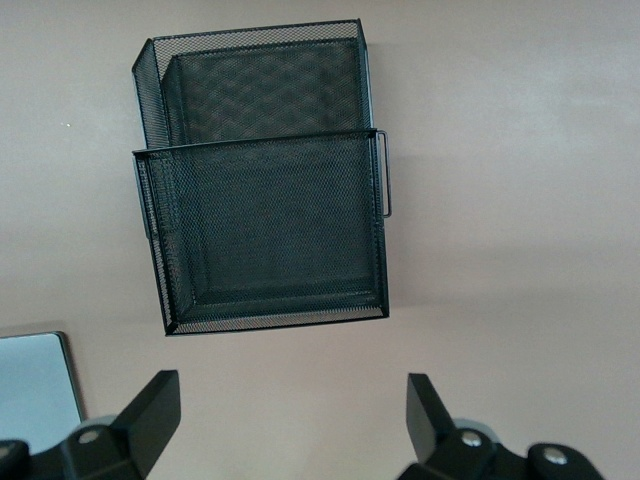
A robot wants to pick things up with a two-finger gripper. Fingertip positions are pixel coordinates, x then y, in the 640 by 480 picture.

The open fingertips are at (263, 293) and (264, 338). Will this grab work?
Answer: Yes

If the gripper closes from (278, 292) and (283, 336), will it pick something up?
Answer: Yes

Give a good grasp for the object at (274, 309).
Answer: [[260, 122], [266, 165]]

